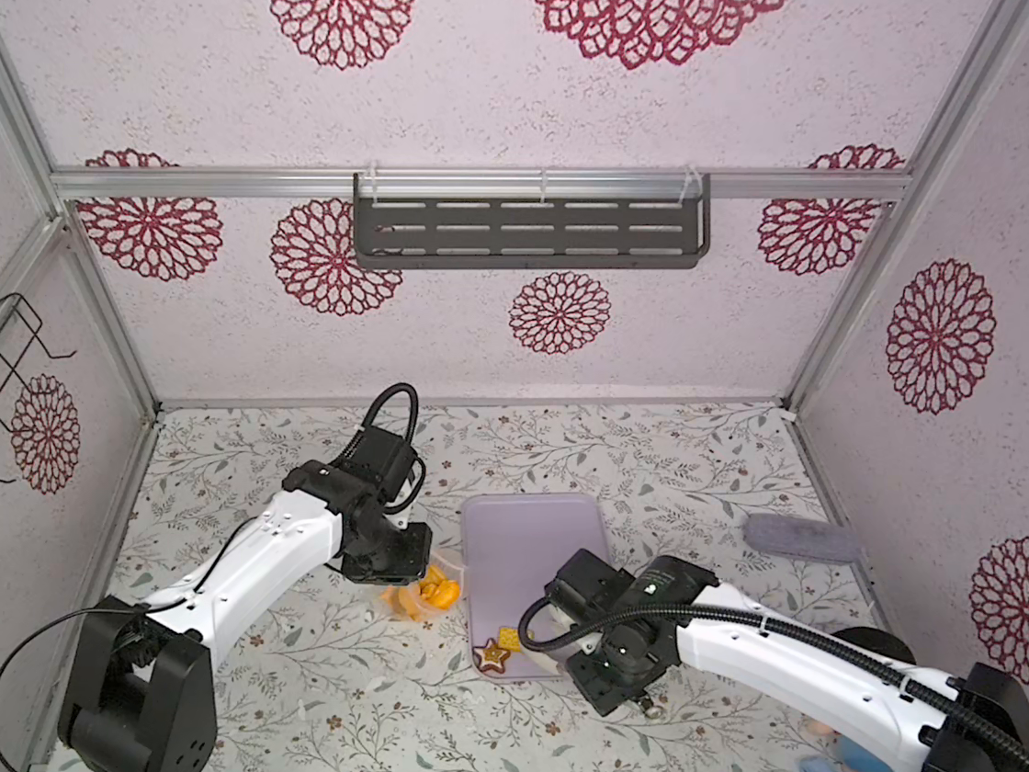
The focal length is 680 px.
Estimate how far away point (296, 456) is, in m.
1.165
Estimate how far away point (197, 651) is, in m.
0.454
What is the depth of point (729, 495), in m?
1.111
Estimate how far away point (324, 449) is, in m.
1.171
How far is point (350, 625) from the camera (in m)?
0.966
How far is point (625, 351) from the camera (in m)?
1.212
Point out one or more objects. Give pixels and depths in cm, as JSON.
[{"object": "grey fabric glasses case", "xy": [791, 536], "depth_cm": 102.0}]
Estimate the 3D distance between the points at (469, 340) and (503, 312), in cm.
8.0
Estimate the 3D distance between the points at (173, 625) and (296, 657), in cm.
48.5
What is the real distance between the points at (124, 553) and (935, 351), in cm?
121.1
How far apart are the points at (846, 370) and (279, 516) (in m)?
1.025
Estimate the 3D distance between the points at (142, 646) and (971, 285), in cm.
104.0
